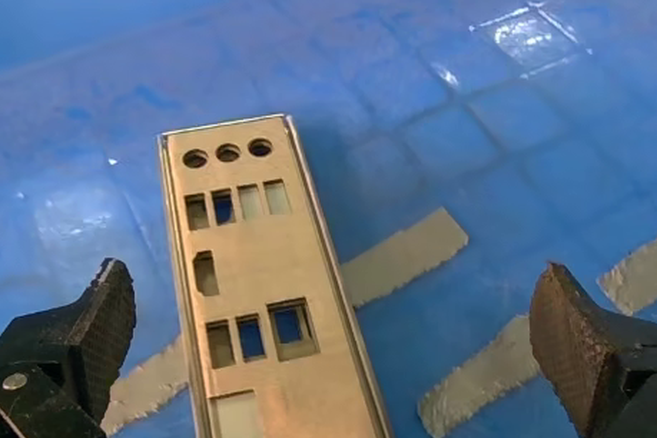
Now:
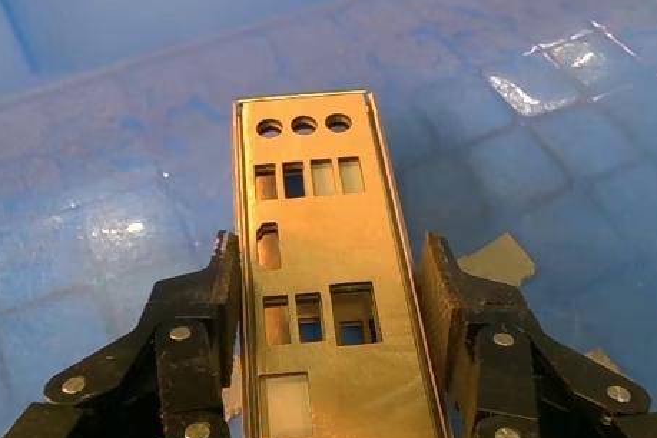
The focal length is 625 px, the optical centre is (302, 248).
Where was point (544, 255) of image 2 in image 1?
[476, 226]
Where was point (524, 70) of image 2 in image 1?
[461, 50]
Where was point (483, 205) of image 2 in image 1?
[419, 181]
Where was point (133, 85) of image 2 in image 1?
[79, 75]
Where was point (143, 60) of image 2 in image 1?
[88, 50]
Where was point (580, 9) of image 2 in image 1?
out of view
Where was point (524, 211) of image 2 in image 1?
[458, 185]
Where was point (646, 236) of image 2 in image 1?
[572, 205]
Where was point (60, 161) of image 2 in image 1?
[7, 152]
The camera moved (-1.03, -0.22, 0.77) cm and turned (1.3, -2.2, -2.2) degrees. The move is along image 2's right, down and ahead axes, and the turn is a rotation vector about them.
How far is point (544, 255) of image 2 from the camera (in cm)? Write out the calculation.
Match in image 1: (476, 226)
Lens distortion: small
Without the rotation = (476, 226) rotated by (-1.3, 2.2, 2.2) degrees = (503, 247)
Shift in x = 503 − 544 = -41 px
Pixels from centre = 503 − 302 = 201 px
Depth = (focal length × move right − pixels from centre × move ahead) / shift = (625 × (-1.03) − 201 × 0.77) / (-41) = (-643.75 − 154.77) / (-41) = -798.52 / (-41) = 19.5 cm
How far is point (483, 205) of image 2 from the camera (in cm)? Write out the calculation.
Match in image 1: (419, 181)
Lens distortion: small
Without the rotation = (419, 181) rotated by (-1.3, 2.2, 2.2) degrees = (446, 200)
Shift in x = 446 − 483 = -37 px
Pixels from centre = 446 − 302 = 144 px
Depth = (focal length × move right − pixels from centre × move ahead) / shift = (625 × (-1.03) − 144 × 0.77) / (-37) = (-643.75 − 110.88) / (-37) = -754.63 / (-37) = 20.4 cm
